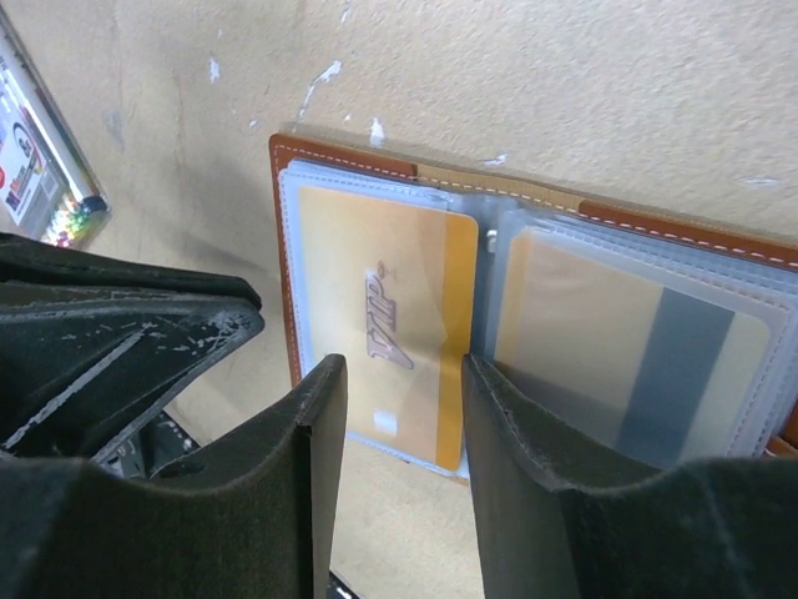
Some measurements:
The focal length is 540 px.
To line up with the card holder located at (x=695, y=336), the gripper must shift right.
